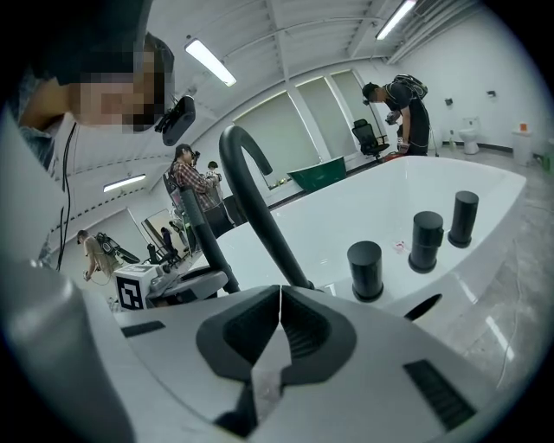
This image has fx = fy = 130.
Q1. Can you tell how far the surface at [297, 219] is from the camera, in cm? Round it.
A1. 84

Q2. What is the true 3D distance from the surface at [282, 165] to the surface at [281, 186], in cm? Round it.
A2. 55

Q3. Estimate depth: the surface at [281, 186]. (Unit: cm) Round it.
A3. 340

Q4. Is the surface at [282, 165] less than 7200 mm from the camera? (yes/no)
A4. yes

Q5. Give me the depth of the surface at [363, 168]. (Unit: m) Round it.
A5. 2.86

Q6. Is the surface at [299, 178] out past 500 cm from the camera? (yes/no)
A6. no

